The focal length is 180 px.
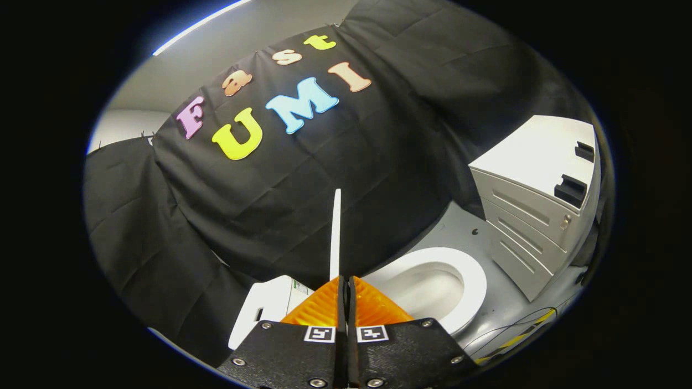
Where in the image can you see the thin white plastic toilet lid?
[336,234]

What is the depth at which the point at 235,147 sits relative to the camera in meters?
0.880

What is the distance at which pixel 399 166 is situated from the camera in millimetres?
1042

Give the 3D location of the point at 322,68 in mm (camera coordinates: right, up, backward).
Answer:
(-157, 929, -883)

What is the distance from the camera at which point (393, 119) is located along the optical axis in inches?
39.46

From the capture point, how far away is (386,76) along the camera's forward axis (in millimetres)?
906

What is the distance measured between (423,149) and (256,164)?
39.94 inches

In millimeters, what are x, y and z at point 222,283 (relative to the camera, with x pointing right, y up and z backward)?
(-725, -573, -747)

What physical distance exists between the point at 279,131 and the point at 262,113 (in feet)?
0.598

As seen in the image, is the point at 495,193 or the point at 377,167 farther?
the point at 377,167

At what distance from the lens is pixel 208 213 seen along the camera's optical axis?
33.61 inches

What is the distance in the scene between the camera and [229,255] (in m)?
0.879

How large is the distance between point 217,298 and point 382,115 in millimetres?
1551

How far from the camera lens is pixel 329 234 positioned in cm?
101.8

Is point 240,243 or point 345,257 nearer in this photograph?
point 240,243

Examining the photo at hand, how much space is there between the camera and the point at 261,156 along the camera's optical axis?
91.0 cm

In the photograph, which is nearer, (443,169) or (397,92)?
(397,92)

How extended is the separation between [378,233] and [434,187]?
1.700 ft
